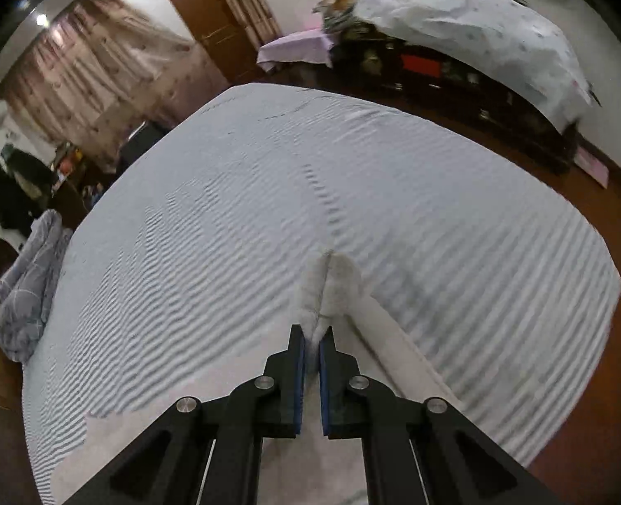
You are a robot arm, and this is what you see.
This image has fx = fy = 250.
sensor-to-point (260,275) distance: 31 cm
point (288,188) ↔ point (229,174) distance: 17 cm
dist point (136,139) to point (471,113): 314 cm
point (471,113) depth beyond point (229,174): 43 cm
